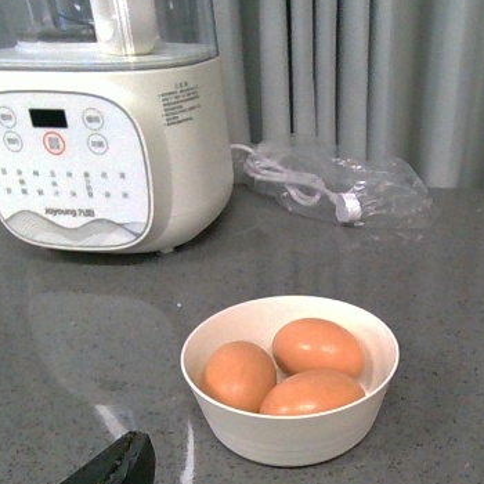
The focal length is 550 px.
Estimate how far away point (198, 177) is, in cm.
49.4
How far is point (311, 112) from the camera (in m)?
0.66
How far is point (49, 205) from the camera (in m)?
0.46
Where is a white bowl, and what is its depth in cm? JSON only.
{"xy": [267, 440], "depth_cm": 26.9}
